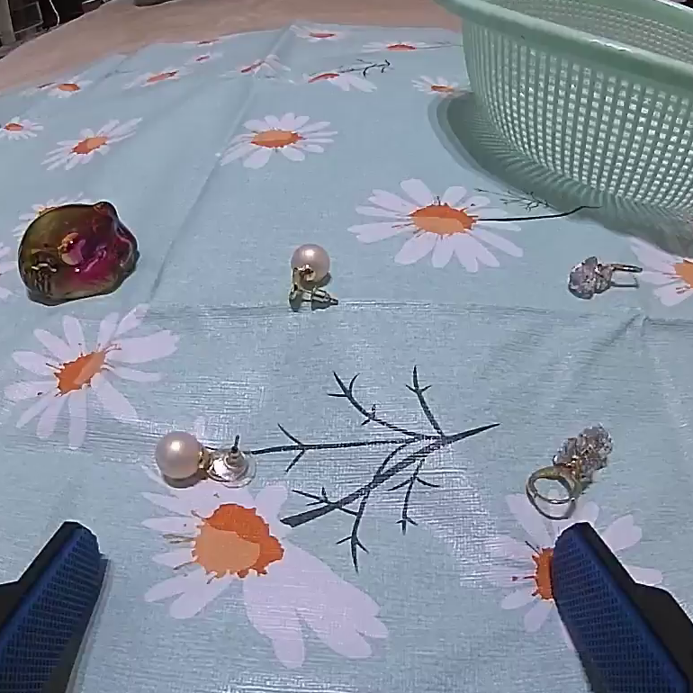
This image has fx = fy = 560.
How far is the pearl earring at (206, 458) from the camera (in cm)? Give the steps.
Real size ≈ 2.4 cm
Endpoints: (155, 457), (251, 460)
Size in pixels = √((251 − 155)² + (460 − 457)²) = 96 px
Depth = focal length × real size / size in pixels = 560 × 2.4 / 96 = 14.0 cm
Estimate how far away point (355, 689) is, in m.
0.093
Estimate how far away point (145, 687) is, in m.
0.094
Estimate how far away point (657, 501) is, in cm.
11.4
